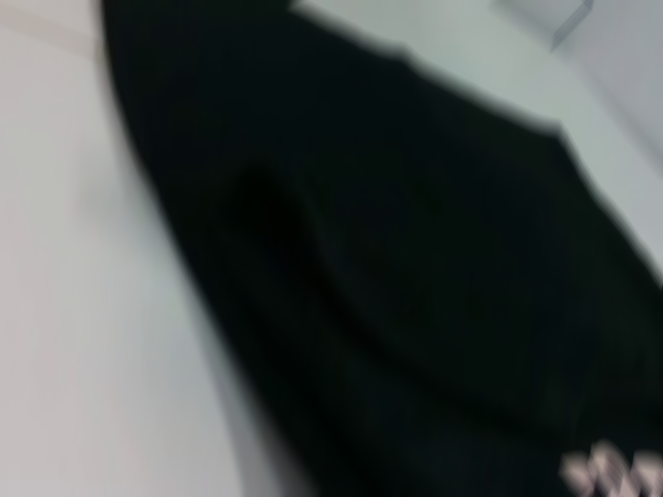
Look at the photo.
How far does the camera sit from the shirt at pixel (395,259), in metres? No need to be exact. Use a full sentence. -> Relative to the camera, the shirt at pixel (395,259) sits at a depth of 0.34 m.
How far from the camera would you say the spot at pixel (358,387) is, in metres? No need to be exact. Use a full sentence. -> Judging by eye, the spot at pixel (358,387) is 0.25 m from the camera.
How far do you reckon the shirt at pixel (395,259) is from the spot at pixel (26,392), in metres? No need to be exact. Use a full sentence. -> The shirt at pixel (395,259) and the spot at pixel (26,392) are 0.20 m apart.
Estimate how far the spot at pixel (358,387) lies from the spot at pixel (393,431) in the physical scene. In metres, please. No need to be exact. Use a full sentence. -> The Euclidean distance from the spot at pixel (393,431) to the spot at pixel (358,387) measures 0.02 m.
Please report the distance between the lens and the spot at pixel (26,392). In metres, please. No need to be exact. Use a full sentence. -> Seen from the camera, the spot at pixel (26,392) lies at a depth of 0.18 m.
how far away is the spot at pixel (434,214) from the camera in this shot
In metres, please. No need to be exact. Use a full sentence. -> The spot at pixel (434,214) sits 0.40 m from the camera.
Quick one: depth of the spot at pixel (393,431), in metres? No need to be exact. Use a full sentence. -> The range from the camera to the spot at pixel (393,431) is 0.24 m.
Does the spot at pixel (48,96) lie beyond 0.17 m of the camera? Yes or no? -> Yes.
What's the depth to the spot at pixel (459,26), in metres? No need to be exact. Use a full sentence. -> The spot at pixel (459,26) lies at roughly 0.79 m from the camera.
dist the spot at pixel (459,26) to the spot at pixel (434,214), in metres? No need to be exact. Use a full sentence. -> The spot at pixel (434,214) lies at a distance from the spot at pixel (459,26) of about 0.47 m.
